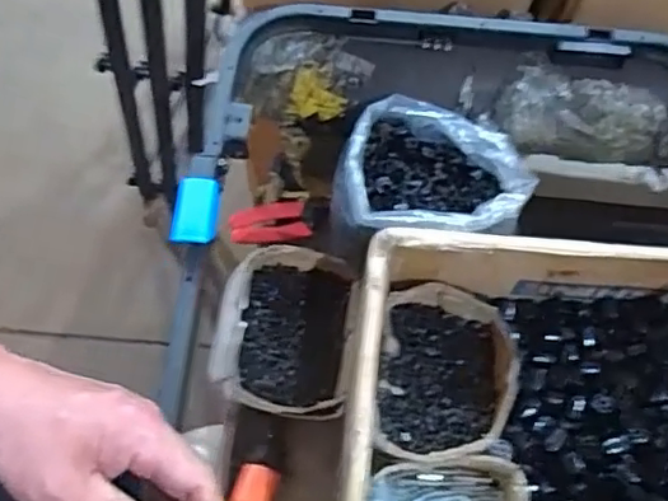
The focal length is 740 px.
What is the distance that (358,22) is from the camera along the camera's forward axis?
0.71 meters

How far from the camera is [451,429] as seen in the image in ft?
2.38

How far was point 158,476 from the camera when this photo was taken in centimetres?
45.5

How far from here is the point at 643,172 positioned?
3.459ft

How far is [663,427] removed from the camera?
0.71m

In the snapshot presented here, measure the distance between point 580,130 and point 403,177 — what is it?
0.19 metres

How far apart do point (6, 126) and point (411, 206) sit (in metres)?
1.39

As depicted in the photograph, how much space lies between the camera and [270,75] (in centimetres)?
74.4

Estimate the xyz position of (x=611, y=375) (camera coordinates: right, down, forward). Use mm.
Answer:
(289, 127, 754)

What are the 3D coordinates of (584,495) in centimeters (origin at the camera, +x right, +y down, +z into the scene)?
(24.0, 22.9, 70.4)

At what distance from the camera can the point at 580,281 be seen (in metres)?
0.72

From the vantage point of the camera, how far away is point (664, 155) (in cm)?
73.4

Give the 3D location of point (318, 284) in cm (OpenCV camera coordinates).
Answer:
(-1.3, 3.4, 83.8)

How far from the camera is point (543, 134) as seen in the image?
74.2cm
